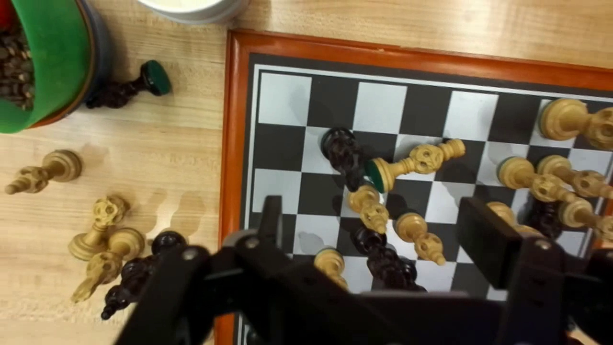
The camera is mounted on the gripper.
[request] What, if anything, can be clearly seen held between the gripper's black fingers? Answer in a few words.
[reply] Nothing clearly visible
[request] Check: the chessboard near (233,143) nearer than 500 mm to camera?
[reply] Yes.
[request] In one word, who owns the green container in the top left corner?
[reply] Unknown
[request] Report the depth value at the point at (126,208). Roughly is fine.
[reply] Approximately 330 mm.
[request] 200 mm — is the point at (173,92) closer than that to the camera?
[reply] No.
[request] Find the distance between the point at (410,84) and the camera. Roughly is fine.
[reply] Approximately 289 mm.
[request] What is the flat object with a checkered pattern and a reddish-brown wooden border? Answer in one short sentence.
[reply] It is a chessboard.
